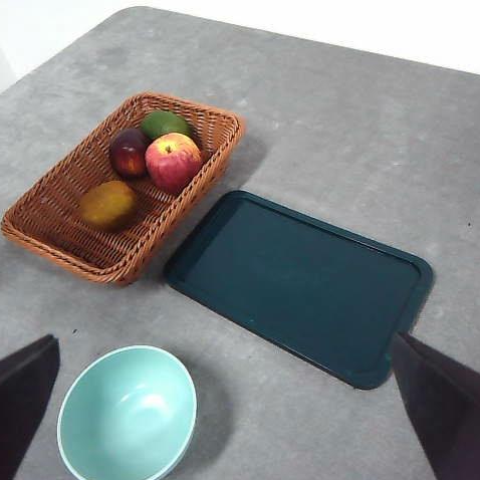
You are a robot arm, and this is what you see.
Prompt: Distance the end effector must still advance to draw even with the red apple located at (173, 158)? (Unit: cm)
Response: 44.3

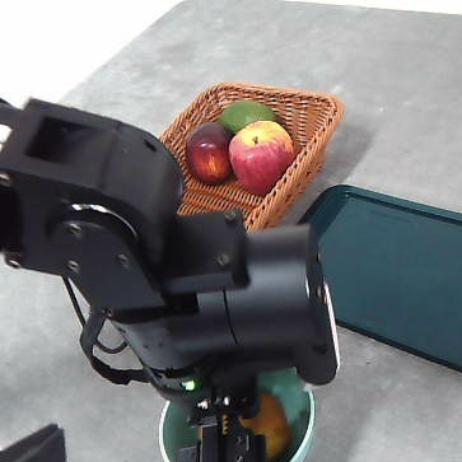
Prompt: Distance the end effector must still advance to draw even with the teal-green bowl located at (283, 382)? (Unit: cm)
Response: 29.1

